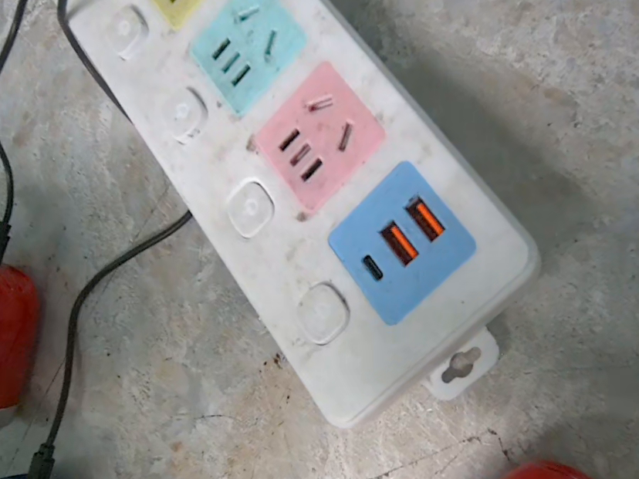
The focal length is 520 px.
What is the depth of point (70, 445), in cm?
22.6
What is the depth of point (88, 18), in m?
0.198
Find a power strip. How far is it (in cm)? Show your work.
Pixel: (370, 244)
Edges: (189, 207), (372, 54)
Apparent size = sqrt((372 - 189)^2 + (207 - 54)^2) = 239 px
Actual size ≈ 7.6 cm
Distance = focal length * actual size / apparent size = 520 * 7.6 / 239 = 16.5 cm
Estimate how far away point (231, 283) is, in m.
0.205
